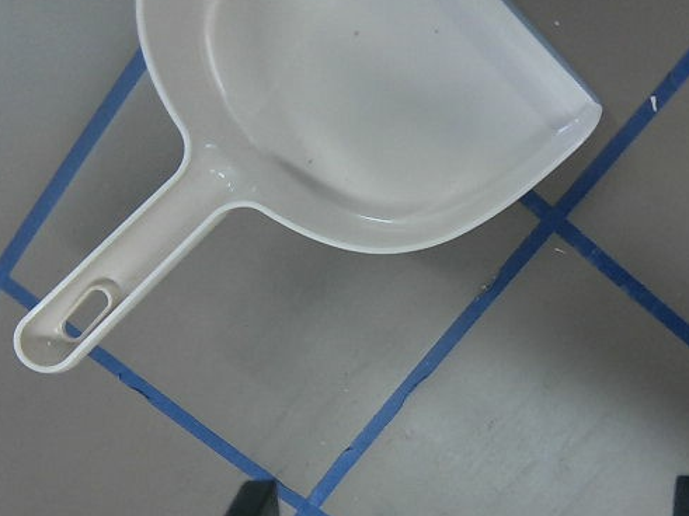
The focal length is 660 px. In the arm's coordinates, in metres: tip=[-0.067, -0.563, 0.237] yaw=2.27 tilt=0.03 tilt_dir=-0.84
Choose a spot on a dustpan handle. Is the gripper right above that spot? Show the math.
Dustpan handle: pixel (159, 234)
Going straight down, the gripper lands at: (469, 309)
Offset right in the image ≈ -0.151 m
Offset up in the image ≈ 0.050 m
Image right, in the arm's axes = (cos(yaw), sin(yaw)) = (cos(2.27), sin(2.27)) = (-0.644, 0.765)
Image up, in the arm's axes = (-sin(yaw), cos(yaw)) = (-0.765, -0.644)
Move = offset right × image right + offset up × image up = -0.151 × (-0.644, 0.765) + 0.050 × (-0.765, -0.644) = (0.059, -0.148) m
New position = tip + move = (-0.067, -0.563) + (0.059, -0.148) = (-0.008, -0.711) m
Distance to move = √(0.059² + (-0.148)²) = 0.159 m
Lined up (within 0.02 m)? 0.159 ≥ 0.02, so no
